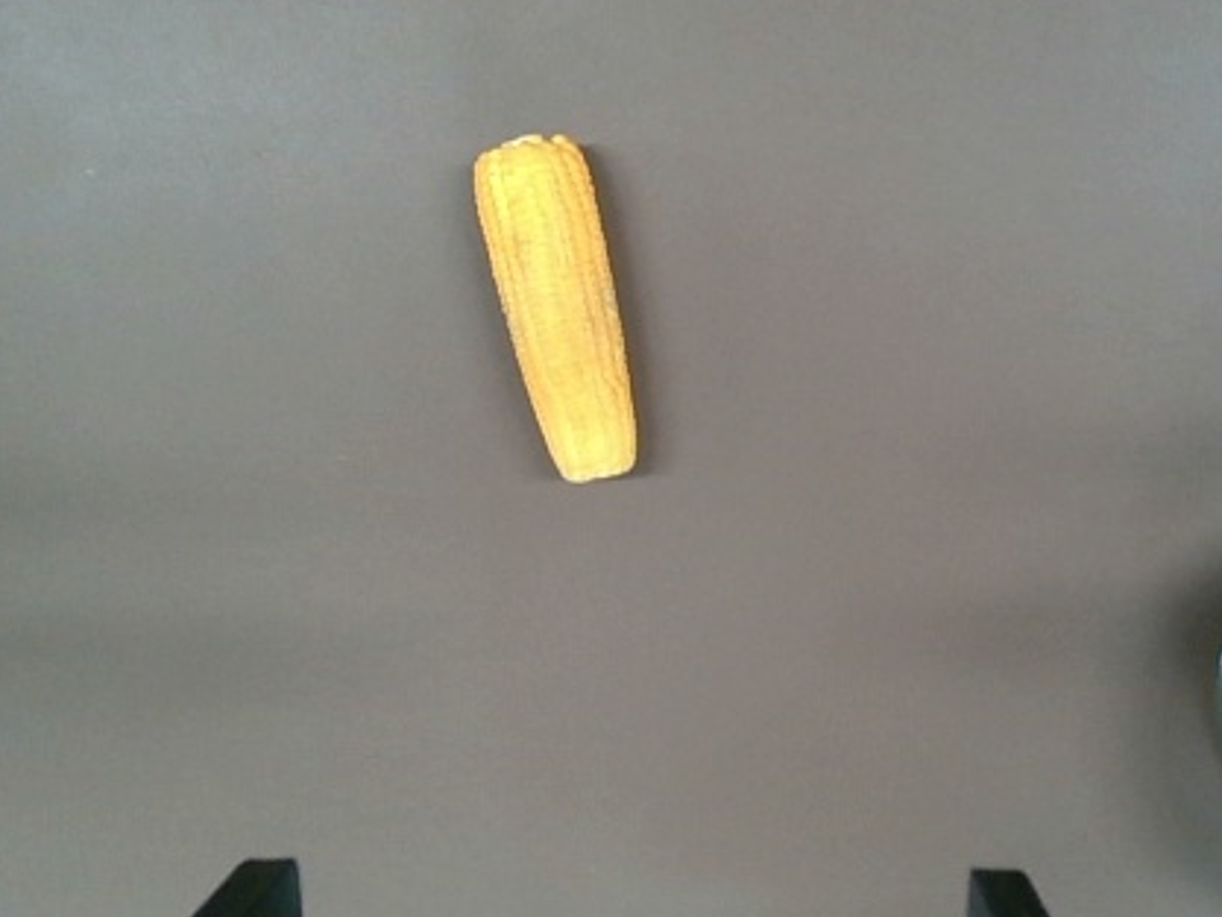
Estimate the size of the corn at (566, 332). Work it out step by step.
True size ≈ 15.1 cm
Endpoints: (521, 138), (600, 475)
Size in pixels = √((600 - 521)² + (475 - 138)²) = 346 px
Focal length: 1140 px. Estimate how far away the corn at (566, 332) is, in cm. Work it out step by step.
Depth = focal length × true size / size in pixels = 1140 × 15.1 / 346 = 49.8 cm
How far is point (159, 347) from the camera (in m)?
0.547
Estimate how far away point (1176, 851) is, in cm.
59.9
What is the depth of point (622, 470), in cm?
52.6
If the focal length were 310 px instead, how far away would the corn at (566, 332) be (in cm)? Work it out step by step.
Depth = focal length × true size / size in pixels = 310 × 15.1 / 346 = 13.5 cm
